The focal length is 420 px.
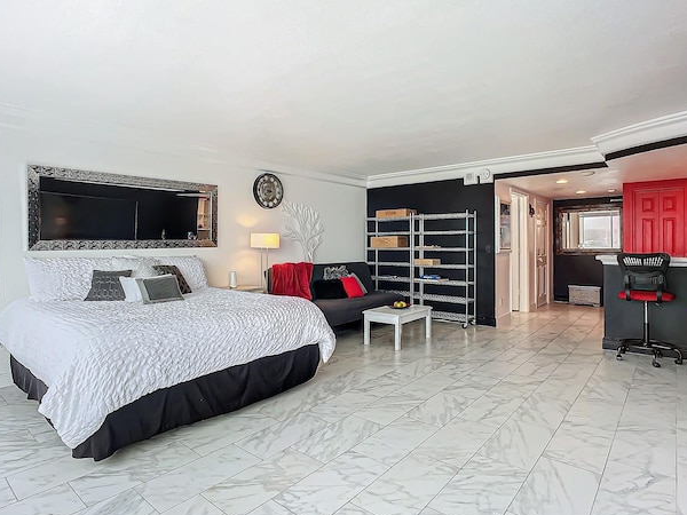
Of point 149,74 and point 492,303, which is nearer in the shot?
point 149,74

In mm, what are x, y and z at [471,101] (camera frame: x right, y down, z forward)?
(1069, -1311, 3535)

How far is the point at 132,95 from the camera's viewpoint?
11.0ft

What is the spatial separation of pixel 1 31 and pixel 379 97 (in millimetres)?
2482

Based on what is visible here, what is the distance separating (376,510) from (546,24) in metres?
2.65

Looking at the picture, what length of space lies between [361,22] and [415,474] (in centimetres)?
245

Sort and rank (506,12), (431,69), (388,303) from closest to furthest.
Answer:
(506,12), (431,69), (388,303)

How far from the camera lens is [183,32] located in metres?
2.35

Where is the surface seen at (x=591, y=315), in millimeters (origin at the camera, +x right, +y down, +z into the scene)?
(4276, 1000, 7318)

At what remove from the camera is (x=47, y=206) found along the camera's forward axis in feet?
13.0

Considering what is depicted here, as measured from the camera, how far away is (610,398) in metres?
3.37

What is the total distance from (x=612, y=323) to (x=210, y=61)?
5.06 meters

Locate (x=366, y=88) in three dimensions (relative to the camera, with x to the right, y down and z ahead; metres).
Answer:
(0.18, -1.30, 3.22)

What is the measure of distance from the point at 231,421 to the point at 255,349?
524mm

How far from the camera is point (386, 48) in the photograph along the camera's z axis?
2.57 m

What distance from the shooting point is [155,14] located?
7.09 ft

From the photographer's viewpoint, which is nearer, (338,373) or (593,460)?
(593,460)

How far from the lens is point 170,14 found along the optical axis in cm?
217

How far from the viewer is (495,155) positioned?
18.8 ft

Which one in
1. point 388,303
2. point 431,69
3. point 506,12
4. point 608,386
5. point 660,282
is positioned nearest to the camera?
point 506,12

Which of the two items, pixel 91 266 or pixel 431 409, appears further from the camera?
pixel 91 266

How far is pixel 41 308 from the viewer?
3164 mm

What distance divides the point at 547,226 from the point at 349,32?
306 inches
